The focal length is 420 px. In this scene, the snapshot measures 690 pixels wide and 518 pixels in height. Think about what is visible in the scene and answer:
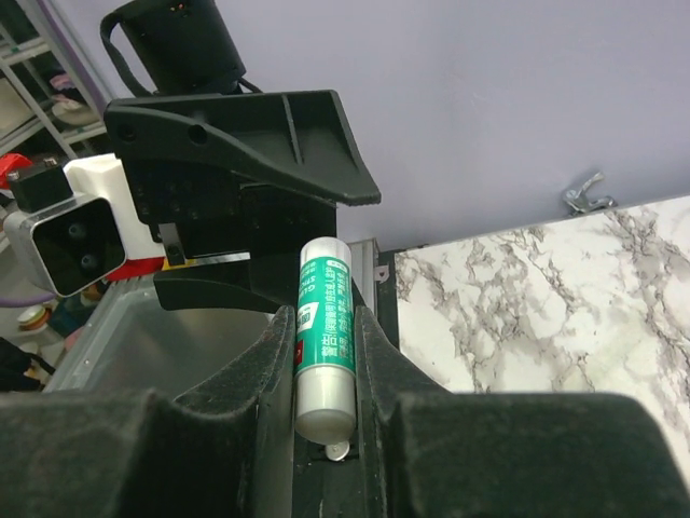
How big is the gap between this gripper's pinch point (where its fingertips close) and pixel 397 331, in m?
0.460

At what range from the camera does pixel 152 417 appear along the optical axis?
1.43 inches

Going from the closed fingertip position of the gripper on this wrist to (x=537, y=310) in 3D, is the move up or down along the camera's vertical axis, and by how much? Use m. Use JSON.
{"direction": "down", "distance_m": 0.044}

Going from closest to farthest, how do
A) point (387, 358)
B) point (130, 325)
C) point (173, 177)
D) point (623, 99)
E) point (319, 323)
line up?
point (387, 358) < point (319, 323) < point (173, 177) < point (623, 99) < point (130, 325)

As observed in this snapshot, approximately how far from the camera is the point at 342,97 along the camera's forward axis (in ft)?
1.973

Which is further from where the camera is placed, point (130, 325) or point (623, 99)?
point (130, 325)

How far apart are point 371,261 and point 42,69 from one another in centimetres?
207.0

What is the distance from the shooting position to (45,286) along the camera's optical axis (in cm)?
20.0

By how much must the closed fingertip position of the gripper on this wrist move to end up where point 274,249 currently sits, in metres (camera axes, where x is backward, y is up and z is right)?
(-0.082, 0.026, -0.035)

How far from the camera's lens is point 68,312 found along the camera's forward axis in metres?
1.875

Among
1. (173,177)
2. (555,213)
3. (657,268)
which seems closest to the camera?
(173,177)

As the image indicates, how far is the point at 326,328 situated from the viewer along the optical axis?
130 millimetres

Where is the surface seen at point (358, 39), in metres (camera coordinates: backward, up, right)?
(-0.549, 0.291, 0.013)

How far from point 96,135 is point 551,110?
2.119 metres

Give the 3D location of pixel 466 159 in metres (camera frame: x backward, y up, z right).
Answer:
(-0.654, 0.159, 0.183)

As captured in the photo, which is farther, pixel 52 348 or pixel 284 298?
pixel 52 348

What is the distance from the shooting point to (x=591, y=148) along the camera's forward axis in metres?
0.632

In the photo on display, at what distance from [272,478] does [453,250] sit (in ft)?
2.099

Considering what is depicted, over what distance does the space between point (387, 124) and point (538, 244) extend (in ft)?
0.953

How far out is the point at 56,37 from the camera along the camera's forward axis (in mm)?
544

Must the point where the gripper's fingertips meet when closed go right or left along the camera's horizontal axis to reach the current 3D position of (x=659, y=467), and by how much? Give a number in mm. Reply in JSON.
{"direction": "right", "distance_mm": 28}

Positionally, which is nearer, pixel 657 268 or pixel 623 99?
pixel 657 268

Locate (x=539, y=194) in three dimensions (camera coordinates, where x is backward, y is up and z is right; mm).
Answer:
(-688, 110, 313)

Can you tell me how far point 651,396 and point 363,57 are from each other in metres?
0.524

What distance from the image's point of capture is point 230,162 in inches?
6.59

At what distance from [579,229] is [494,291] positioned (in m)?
0.176

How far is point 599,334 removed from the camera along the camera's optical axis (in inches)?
19.70
